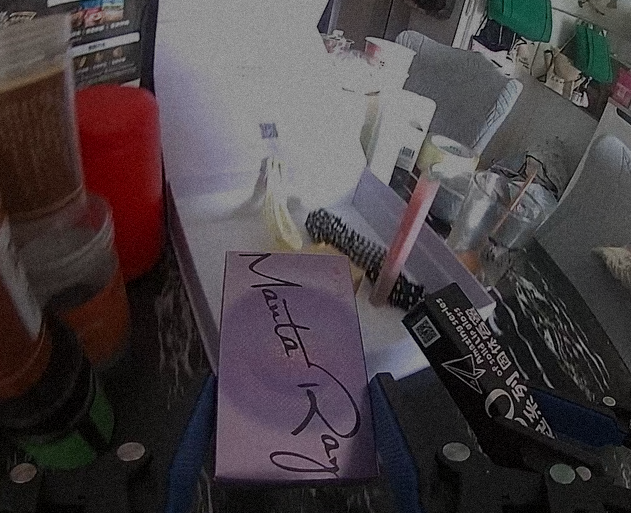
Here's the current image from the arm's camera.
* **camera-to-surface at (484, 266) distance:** 35.8 centimeters.
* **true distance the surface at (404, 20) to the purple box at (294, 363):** 317.3 centimeters.
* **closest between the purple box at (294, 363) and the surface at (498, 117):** The purple box at (294, 363).
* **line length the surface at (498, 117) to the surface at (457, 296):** 63.9 centimeters.
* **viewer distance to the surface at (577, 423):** 12.2 centimeters.
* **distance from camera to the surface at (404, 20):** 252.8 centimeters.
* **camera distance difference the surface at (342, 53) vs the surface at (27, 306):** 32.5 centimeters.
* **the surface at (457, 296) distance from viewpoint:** 15.6 centimeters.
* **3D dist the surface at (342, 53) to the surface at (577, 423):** 48.5 centimeters.
